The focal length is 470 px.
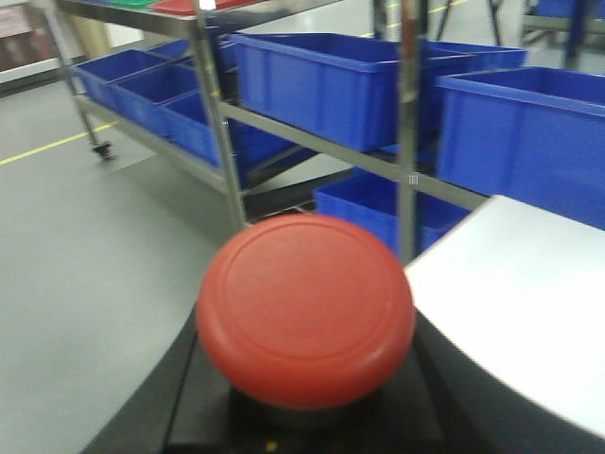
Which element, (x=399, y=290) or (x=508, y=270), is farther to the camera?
(x=508, y=270)

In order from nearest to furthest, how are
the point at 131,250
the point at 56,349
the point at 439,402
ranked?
the point at 439,402 → the point at 56,349 → the point at 131,250

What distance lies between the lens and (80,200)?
237.8 centimetres

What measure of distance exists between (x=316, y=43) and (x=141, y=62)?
1483 millimetres

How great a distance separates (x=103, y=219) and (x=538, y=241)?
2018 millimetres

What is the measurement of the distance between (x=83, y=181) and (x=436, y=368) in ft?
9.047

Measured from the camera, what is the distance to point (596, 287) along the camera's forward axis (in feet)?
1.680

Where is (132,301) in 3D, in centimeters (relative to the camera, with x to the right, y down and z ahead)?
(-61.0, 32.0, 170.2)

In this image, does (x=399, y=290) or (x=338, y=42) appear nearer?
(x=399, y=290)

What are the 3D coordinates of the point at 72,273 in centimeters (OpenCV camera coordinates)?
(-91.1, 24.2, 187.6)

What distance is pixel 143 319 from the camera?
161.7 centimetres

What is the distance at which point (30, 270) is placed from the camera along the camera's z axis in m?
1.925

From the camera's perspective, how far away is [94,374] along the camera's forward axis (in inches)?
56.66

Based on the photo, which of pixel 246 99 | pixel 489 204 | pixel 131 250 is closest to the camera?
pixel 489 204

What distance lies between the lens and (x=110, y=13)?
1.562 m

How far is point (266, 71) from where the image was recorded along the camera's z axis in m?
1.092

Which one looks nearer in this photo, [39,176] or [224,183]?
[224,183]

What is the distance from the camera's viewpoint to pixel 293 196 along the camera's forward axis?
168.5 centimetres

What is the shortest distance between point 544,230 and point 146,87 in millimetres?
1938

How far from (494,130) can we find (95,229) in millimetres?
1878

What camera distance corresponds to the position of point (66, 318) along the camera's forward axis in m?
1.662

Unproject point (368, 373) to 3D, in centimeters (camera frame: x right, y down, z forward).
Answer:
(1.1, 2.6, 7.6)

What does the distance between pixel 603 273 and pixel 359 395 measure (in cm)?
56.1
